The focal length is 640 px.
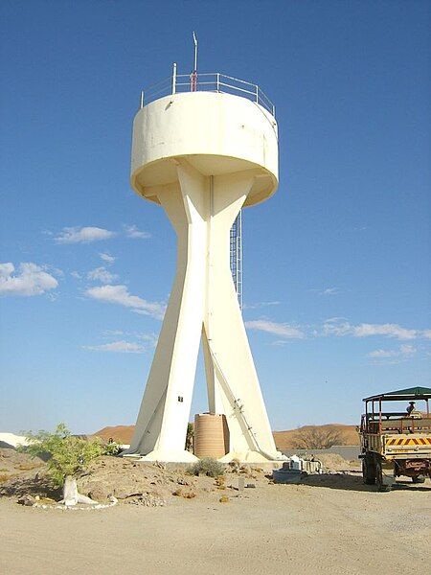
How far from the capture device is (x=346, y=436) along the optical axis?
68188 millimetres

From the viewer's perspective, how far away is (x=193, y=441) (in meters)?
25.1

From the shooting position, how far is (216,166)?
25156 millimetres

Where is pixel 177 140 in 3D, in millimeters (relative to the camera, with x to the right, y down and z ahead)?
(-1426, -5540, 24109)

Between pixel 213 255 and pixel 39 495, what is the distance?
1290cm

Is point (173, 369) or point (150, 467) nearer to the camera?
point (150, 467)

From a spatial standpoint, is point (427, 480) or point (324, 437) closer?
point (427, 480)

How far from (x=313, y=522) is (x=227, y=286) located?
1418 cm

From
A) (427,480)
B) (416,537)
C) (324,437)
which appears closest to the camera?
(416,537)

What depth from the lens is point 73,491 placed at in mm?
13797

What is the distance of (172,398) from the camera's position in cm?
2273

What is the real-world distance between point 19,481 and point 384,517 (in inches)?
383

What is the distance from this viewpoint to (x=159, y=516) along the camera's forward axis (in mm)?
12469

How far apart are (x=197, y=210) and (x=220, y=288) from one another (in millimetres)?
3236

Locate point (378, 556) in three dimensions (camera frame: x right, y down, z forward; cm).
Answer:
(222, 364, 868)

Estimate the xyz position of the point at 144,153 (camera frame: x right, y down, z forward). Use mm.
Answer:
(-2776, -5198, 24891)

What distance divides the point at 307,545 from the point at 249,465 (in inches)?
531

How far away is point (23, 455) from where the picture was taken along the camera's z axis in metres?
31.9

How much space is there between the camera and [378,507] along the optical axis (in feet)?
46.4

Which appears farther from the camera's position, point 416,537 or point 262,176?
point 262,176

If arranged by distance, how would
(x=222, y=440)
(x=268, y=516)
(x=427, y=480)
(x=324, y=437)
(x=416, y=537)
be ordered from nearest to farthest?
(x=416, y=537) < (x=268, y=516) < (x=427, y=480) < (x=222, y=440) < (x=324, y=437)

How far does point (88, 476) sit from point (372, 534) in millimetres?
7748

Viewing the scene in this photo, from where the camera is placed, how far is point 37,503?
45.0ft
